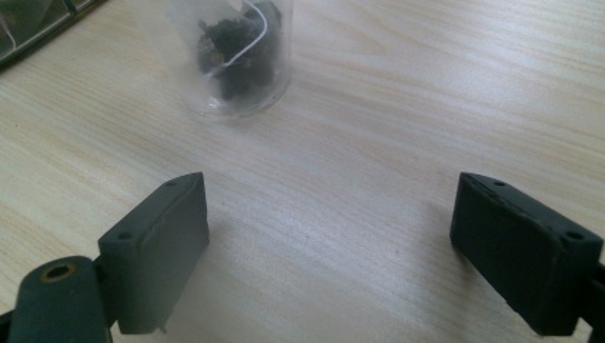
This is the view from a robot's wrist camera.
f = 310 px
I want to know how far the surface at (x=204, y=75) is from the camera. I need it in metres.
The camera is 0.113 metres from the surface at (x=204, y=75).
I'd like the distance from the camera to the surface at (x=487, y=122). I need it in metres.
About 0.127 metres.
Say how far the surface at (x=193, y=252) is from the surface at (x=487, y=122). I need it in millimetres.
Around 122 millimetres, point to point.
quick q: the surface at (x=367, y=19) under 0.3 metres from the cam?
Yep.
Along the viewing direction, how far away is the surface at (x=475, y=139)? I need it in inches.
The camera is 4.8 inches from the surface at (x=475, y=139).
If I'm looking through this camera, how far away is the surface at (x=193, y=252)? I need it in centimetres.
Somewhere near 8.2 centimetres.
